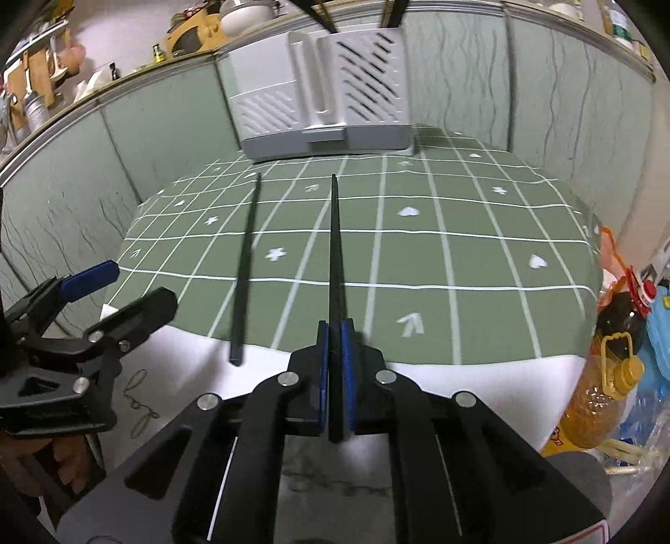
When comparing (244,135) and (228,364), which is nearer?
(228,364)

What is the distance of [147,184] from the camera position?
0.602 meters

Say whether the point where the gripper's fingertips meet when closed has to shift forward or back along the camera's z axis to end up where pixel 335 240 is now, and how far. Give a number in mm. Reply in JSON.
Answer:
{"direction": "forward", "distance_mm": 58}

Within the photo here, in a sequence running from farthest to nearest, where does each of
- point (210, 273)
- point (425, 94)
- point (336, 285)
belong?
point (425, 94) → point (210, 273) → point (336, 285)

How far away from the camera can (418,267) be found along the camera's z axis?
15.8 centimetres

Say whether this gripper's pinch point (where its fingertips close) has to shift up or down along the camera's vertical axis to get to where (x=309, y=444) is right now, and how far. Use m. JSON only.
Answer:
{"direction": "down", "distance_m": 0.042}

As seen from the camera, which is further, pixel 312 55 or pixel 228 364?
pixel 312 55

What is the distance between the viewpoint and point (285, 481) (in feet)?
0.263

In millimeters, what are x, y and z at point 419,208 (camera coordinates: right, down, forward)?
(72, -50, 201)

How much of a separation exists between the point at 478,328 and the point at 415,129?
0.364m

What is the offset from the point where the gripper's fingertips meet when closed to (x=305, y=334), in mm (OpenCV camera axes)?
(-16, 0, 8)

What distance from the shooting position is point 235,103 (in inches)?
11.31

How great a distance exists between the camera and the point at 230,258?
195 millimetres

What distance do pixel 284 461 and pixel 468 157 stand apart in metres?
0.351

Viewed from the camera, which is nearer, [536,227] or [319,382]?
[319,382]

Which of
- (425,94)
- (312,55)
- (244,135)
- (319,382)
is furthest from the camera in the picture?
(425,94)

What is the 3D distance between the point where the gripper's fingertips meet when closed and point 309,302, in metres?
0.032

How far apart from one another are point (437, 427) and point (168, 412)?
0.451 ft

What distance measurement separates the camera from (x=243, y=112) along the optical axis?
0.295 m

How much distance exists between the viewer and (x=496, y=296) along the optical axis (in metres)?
0.131

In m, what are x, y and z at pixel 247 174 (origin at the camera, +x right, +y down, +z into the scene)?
(-0.116, -0.127, 0.319)

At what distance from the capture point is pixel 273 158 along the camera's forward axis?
13.26 inches

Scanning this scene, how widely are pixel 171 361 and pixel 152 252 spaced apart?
0.501 ft

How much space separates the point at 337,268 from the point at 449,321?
3.06 inches

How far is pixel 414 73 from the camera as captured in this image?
455 millimetres

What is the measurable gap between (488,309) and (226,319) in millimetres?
161

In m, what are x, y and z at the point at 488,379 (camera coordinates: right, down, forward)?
(0.076, 0.054, 0.099)
